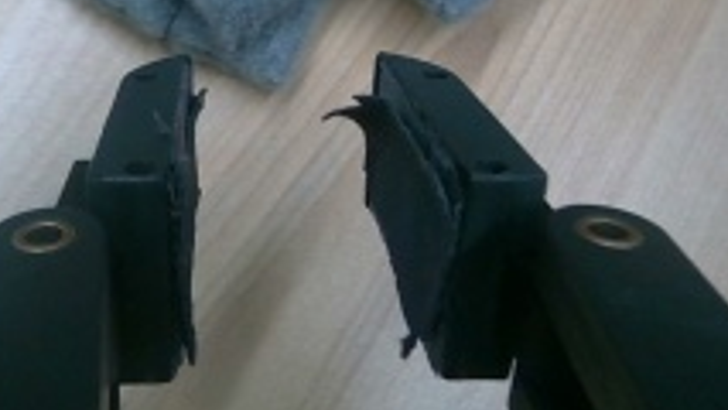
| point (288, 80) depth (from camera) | 5.7 in |
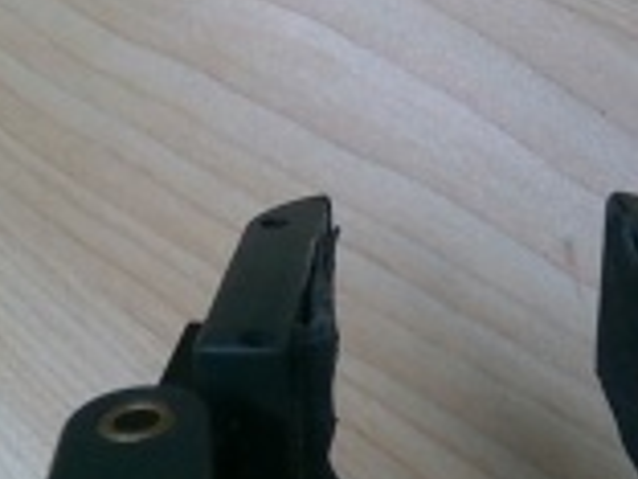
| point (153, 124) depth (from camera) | 6.5 in |
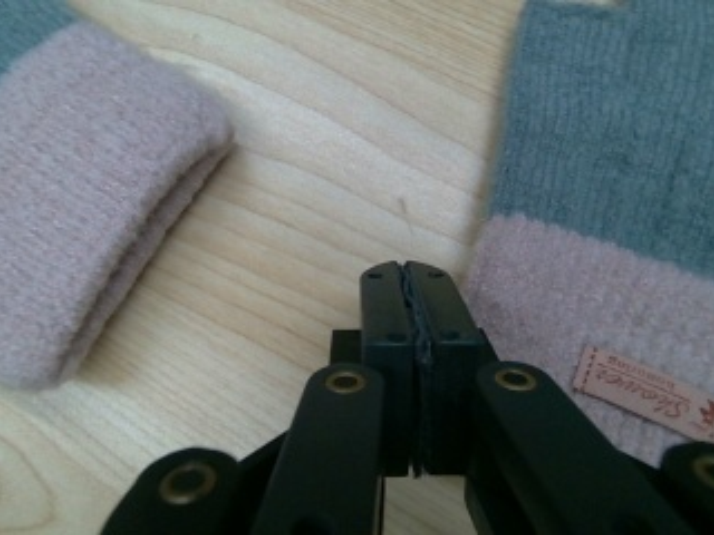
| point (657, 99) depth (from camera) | 5.1 in |
